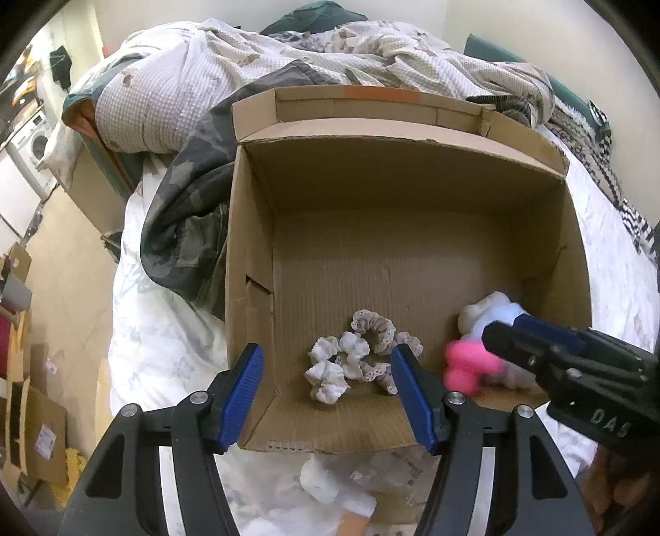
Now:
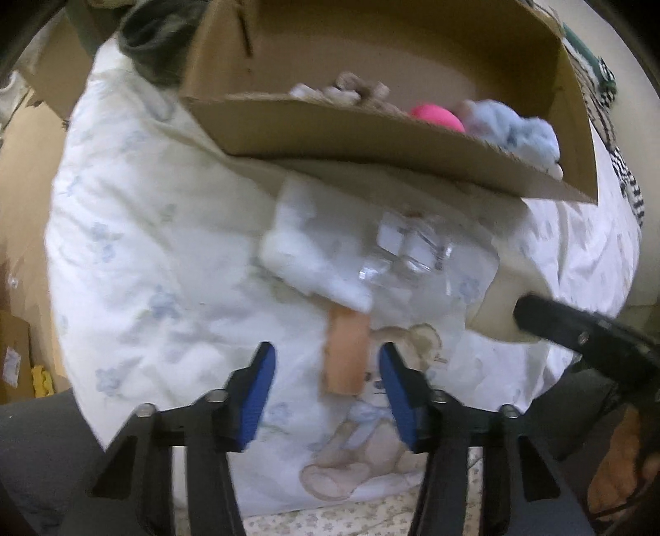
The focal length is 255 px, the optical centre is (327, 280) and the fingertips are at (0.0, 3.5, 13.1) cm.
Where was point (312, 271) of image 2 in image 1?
[332, 496]
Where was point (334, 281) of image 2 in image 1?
[347, 502]
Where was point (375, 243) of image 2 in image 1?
[368, 462]
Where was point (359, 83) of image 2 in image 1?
[370, 325]
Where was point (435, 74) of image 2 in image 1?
[440, 277]
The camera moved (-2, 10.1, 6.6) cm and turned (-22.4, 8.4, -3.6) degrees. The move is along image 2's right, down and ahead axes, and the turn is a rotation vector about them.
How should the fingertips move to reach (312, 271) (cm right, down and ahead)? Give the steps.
Match in image 1: (332, 496)
Lens distortion: too large to triangulate
Depth by eye ≈ 12.5 cm
Right of the camera = (x - centre x) * depth / focal length = (312 - 327) * 12.5 / 255 = -0.7 cm
Down from the camera = (y - centre y) * depth / focal length = (271 - 280) * 12.5 / 255 = -0.4 cm
From the fingertips = (right, down, depth) - fingertips = (-0.7, -0.4, 12.5) - (0.0, 3.5, 13.1) = (-0.7, -3.9, -0.6) cm
Between the fingers? no
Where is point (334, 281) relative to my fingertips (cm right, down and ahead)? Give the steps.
Match in image 1: (347, 502)
Lens distortion: too large to triangulate
Depth by eye ≈ 12.9 cm
Right of the camera = (x - centre x) * depth / focal length = (334 - 327) * 12.9 / 255 = 0.4 cm
Down from the camera = (y - centre y) * depth / focal length = (281 - 280) * 12.9 / 255 = 0.1 cm
From the fingertips = (right, down, depth) - fingertips = (0.4, 0.1, 12.9) - (0.0, 3.5, 13.1) = (0.4, -3.4, -0.2) cm
Between the fingers? no
